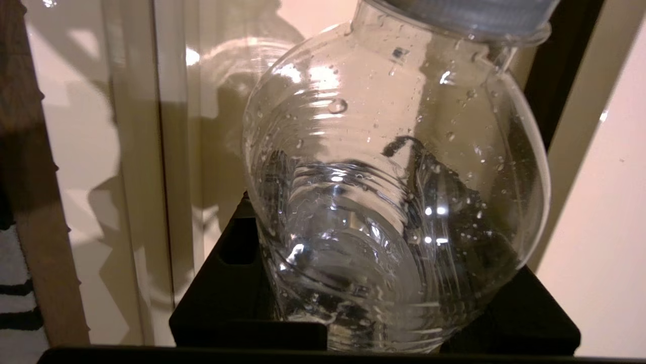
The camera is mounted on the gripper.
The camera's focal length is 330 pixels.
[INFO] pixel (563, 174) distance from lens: 15.0cm.
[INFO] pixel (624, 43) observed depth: 12.3cm.
